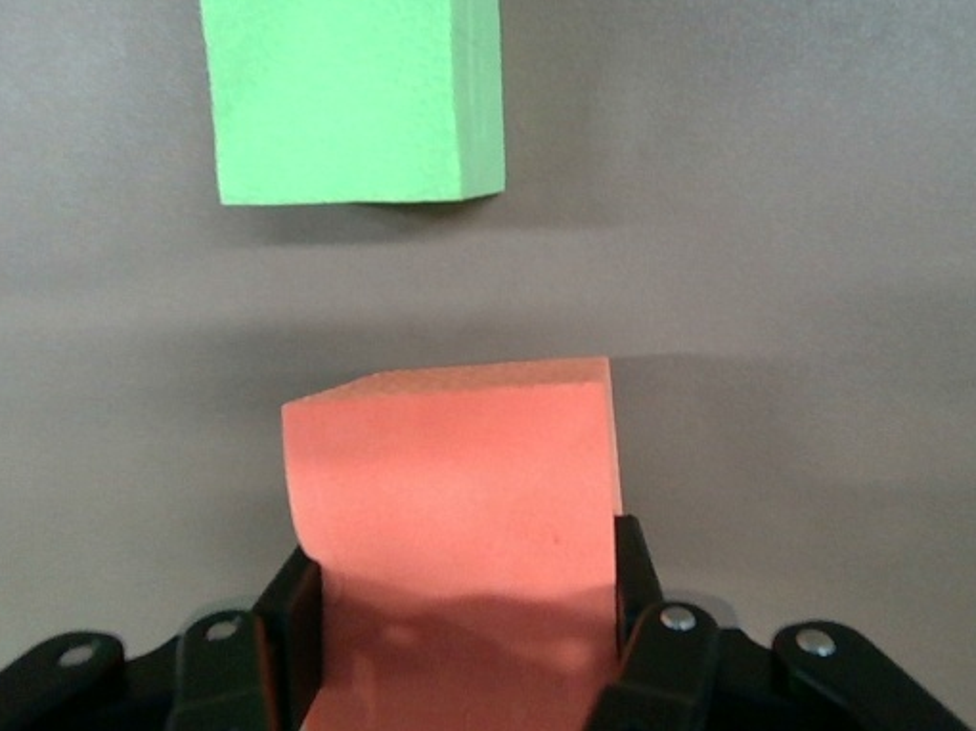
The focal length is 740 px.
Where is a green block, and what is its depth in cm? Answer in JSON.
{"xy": [353, 33], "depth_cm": 15.3}
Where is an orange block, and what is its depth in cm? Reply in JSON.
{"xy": [454, 492], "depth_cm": 12.7}
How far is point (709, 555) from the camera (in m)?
0.22
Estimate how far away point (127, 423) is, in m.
0.24
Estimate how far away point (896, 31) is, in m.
0.19
